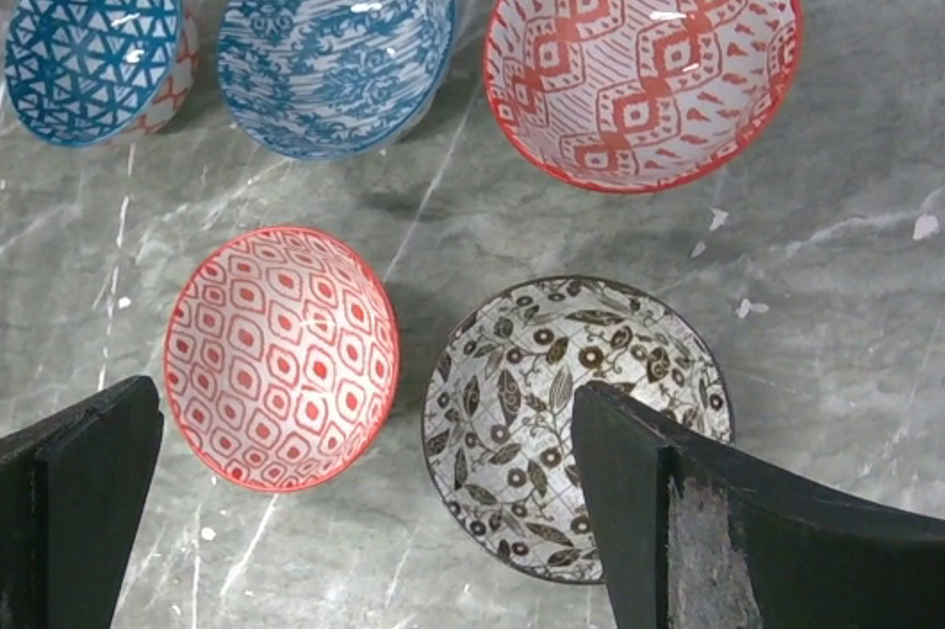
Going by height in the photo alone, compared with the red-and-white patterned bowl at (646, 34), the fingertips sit lower.
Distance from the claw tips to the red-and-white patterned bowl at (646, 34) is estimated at 24.5 centimetres.
